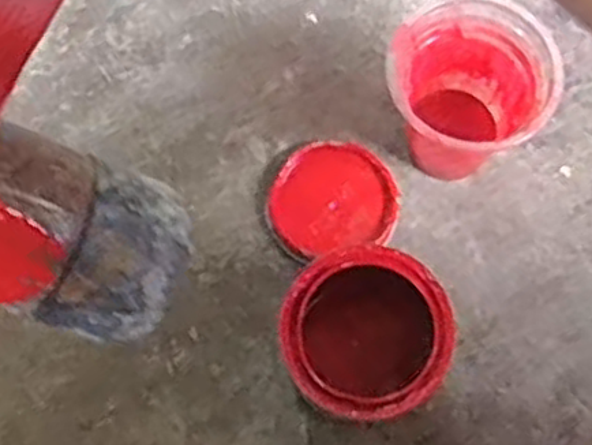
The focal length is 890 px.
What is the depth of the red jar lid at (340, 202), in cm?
69.6
